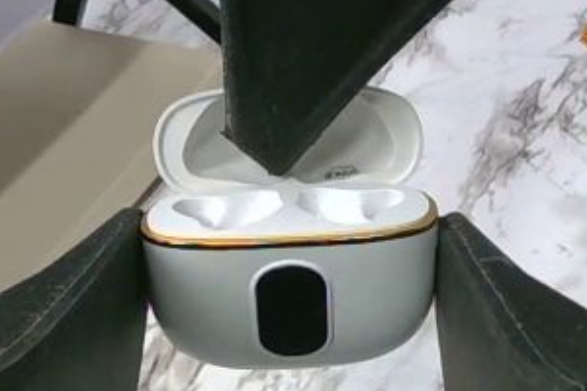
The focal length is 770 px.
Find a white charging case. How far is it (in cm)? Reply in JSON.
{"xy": [304, 268], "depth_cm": 13.0}
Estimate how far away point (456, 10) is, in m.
0.573
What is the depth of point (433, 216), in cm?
13.9
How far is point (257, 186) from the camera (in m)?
0.157
